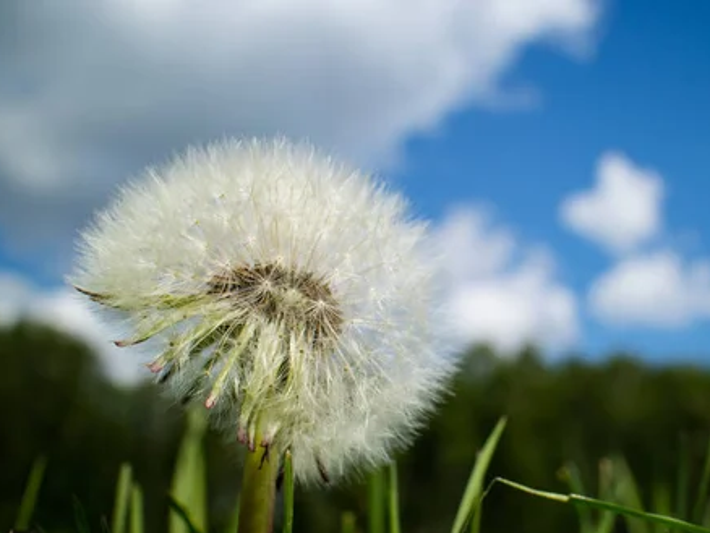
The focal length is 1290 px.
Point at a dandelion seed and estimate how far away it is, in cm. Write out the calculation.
Location: (279, 298)
Endpoints: (120, 191), (428, 405)
Span in pixels = √((428 - 120)² + (405 - 191)²) = 375 px
Actual span ≈ 5.0 cm
Distance from the camera = focal length · actual span / span in pixels = 1290 · 5.0 / 375 = 17.2 cm
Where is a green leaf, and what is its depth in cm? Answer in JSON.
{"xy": [466, 512], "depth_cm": 17.9}
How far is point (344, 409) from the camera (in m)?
0.173
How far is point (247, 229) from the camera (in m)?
0.172
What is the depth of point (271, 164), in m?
0.180
